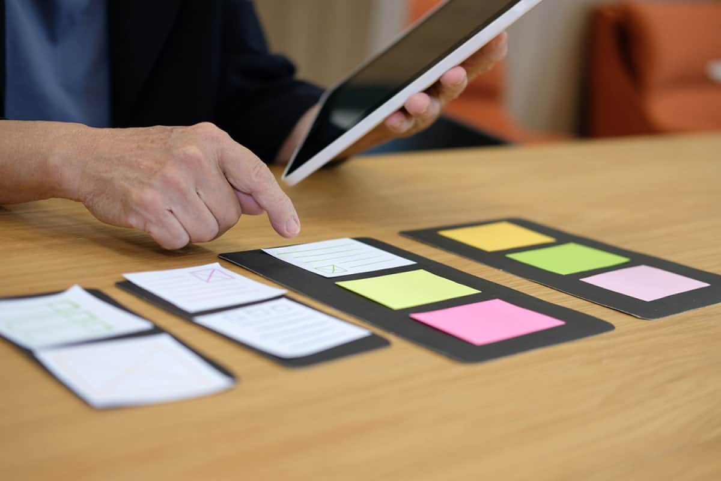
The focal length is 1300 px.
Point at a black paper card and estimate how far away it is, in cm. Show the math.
Location: (415, 327)
Edge pixels: (222, 258), (608, 330)
Size in pixels = √((608 − 222)² + (330 − 258)²) = 393 px
True size ≈ 26.6 cm
Depth = focal length × true size / size in pixels = 1300 × 26.6 / 393 = 88.0 cm
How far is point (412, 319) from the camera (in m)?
0.855
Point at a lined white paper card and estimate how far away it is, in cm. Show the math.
Location: (133, 371)
Edge pixels: (38, 359), (233, 380)
Size in pixels = √((233 − 38)² + (380 − 359)²) = 196 px
True size ≈ 11.2 cm
Depth = focal length × true size / size in pixels = 1300 × 11.2 / 196 = 74.3 cm
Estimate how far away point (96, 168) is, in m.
0.948
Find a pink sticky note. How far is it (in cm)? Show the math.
Location: (486, 321)
Edge pixels: (410, 315), (565, 322)
Size in pixels = √((565 − 410)² + (322 − 315)²) = 155 px
True size ≈ 10.3 cm
Depth = focal length × true size / size in pixels = 1300 × 10.3 / 155 = 86.4 cm
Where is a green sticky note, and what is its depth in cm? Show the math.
Location: (408, 289)
Edge pixels: (337, 283), (479, 290)
Size in pixels = √((479 − 337)² + (290 − 283)²) = 142 px
True size ≈ 9.9 cm
Depth = focal length × true size / size in pixels = 1300 × 9.9 / 142 = 90.6 cm
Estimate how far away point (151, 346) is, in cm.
77.0
